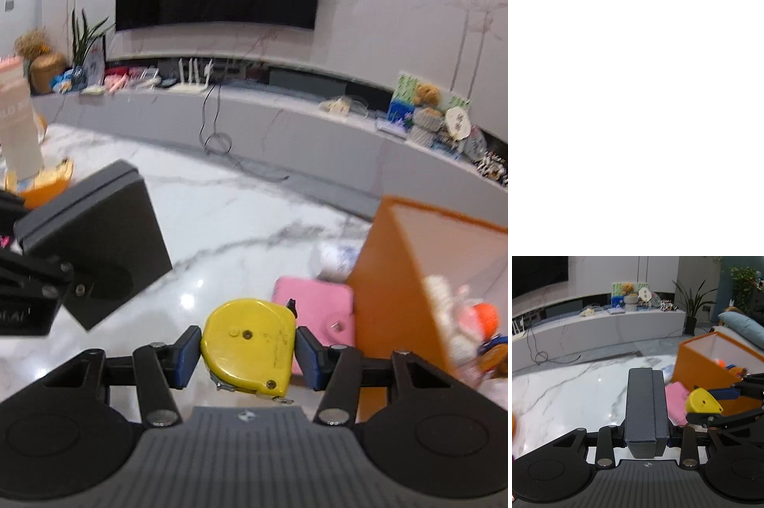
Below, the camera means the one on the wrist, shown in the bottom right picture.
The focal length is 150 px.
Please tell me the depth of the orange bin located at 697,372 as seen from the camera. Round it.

28 centimetres.

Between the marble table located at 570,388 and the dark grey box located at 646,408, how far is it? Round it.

31 centimetres.

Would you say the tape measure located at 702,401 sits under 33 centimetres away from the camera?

Yes.

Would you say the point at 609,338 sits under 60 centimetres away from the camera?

No.

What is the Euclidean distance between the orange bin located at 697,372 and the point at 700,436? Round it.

22 centimetres.

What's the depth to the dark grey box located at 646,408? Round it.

10 centimetres.

